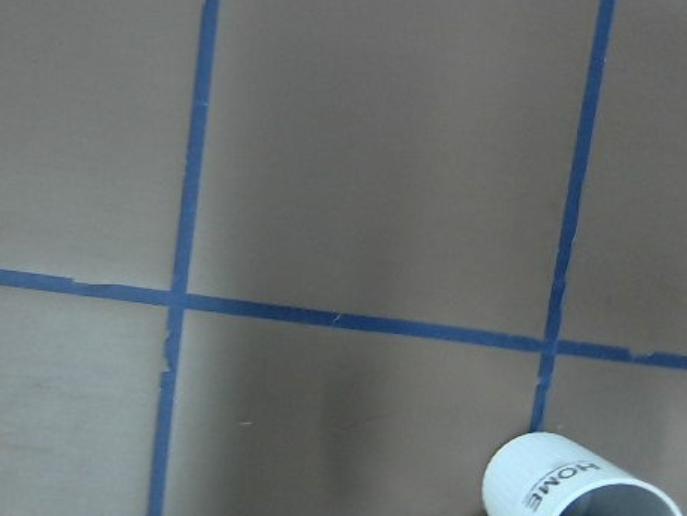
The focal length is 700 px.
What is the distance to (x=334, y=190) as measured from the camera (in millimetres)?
436

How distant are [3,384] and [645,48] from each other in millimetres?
453

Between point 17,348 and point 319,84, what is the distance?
9.67 inches

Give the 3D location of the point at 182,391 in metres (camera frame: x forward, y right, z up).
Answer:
(0.429, -0.101, -0.084)

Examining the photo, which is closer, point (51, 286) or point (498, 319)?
point (51, 286)

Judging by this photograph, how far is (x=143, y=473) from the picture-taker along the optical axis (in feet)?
1.407

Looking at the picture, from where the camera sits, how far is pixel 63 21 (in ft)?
1.338

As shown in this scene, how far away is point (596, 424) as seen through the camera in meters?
0.469

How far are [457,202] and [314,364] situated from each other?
0.449 ft

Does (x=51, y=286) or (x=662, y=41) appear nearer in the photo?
(x=51, y=286)

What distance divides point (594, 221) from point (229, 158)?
9.31 inches

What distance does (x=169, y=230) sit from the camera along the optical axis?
1.389ft

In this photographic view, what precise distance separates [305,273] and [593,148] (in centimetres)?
19.9

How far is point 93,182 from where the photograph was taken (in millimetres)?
416

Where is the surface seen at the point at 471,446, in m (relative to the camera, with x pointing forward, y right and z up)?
(0.458, 0.083, -0.123)

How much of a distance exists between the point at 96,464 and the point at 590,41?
1.337ft

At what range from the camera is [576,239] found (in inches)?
18.11

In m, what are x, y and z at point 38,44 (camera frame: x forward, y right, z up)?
(0.407, -0.180, 0.126)

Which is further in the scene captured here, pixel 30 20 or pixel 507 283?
pixel 507 283

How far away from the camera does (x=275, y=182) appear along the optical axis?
1.414 ft

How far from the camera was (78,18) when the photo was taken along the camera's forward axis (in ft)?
1.342
